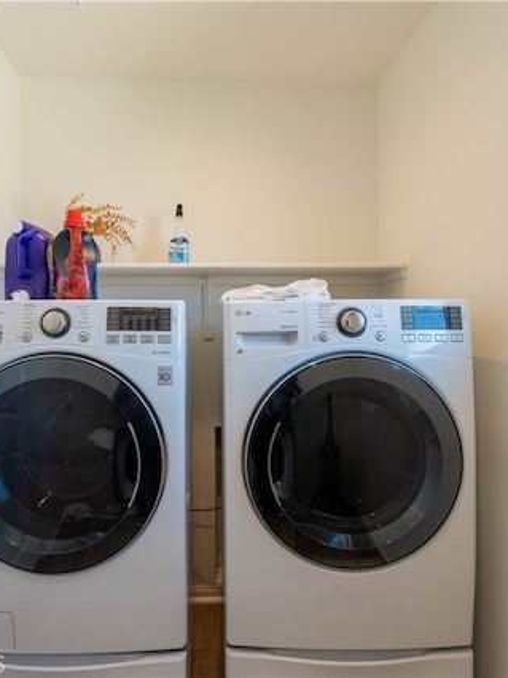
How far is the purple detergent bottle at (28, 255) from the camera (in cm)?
119.8
